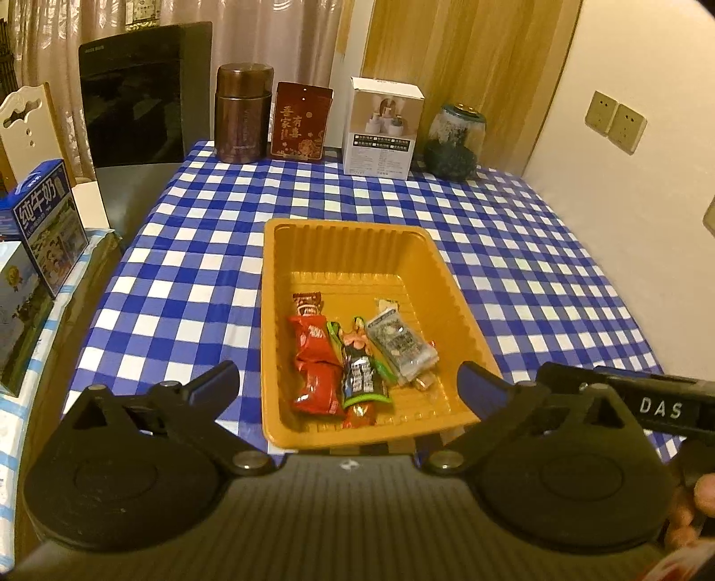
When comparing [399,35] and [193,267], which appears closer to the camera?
[193,267]

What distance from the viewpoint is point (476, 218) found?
1.984 feet

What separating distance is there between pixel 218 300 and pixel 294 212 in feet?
0.697

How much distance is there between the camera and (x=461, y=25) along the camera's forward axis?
533mm

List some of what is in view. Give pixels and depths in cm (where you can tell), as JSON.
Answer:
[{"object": "orange plastic tray", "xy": [349, 237], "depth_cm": 41.5}, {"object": "red box", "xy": [302, 121], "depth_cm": 58.8}, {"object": "glass jar", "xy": [454, 141]}, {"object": "grey packet", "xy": [400, 342], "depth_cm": 33.9}, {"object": "brown canister", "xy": [244, 112], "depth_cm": 54.7}, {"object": "white box", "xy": [382, 128], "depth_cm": 57.8}]

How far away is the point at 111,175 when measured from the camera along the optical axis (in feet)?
2.436

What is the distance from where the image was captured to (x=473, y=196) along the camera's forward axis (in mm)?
670

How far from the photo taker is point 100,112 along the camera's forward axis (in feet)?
1.998

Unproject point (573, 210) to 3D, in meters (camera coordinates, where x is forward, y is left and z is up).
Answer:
(0.648, -0.535, 0.171)

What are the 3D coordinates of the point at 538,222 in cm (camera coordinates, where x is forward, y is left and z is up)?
(64.8, -42.3, 13.5)

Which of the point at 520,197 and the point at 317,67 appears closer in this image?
the point at 520,197

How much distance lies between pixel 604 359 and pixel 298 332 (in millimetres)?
452

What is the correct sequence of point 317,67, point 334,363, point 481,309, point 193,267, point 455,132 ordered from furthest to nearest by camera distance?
point 317,67 > point 455,132 > point 481,309 > point 193,267 > point 334,363

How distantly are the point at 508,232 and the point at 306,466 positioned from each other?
2.078ft

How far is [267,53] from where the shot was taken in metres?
1.208

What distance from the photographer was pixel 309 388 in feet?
0.918

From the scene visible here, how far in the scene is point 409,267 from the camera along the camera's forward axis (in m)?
0.442

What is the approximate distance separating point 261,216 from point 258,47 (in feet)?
3.955
